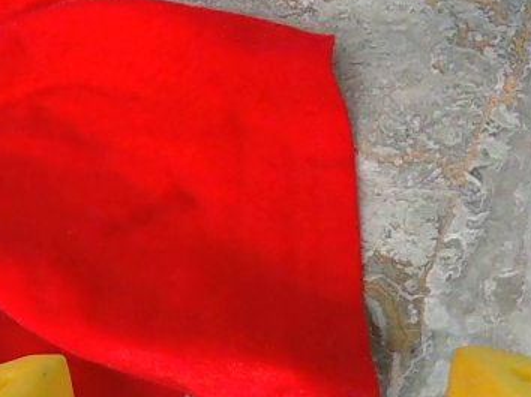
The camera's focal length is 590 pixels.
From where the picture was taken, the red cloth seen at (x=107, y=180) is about 20.0 cm away.
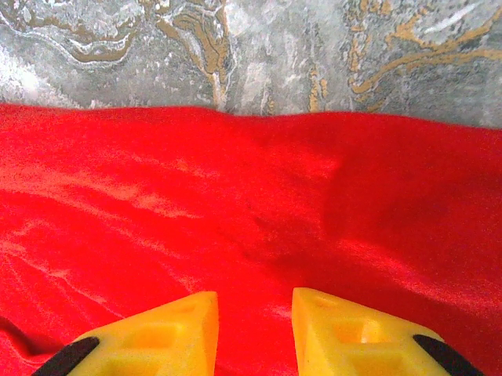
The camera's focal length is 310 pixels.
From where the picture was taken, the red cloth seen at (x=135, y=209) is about 11.5 cm away.
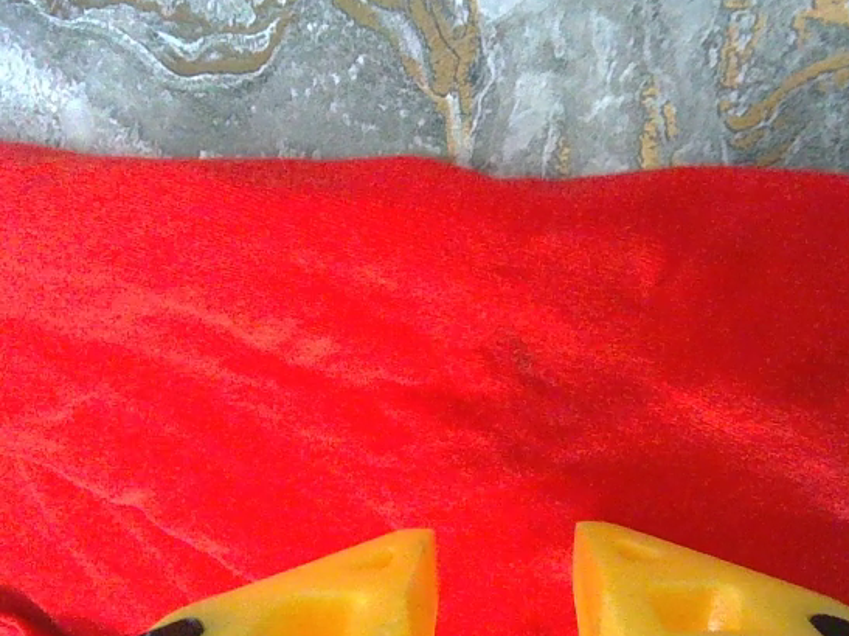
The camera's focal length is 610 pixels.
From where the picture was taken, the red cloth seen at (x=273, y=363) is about 11.5 cm away.
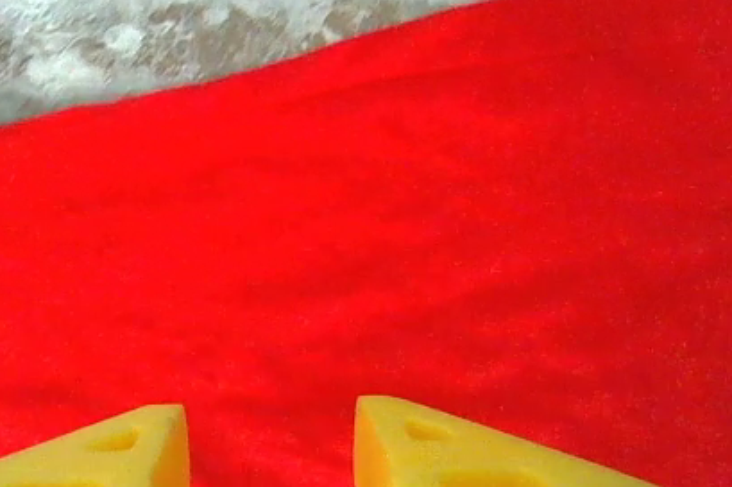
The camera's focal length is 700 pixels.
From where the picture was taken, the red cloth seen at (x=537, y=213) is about 19.5 cm away.
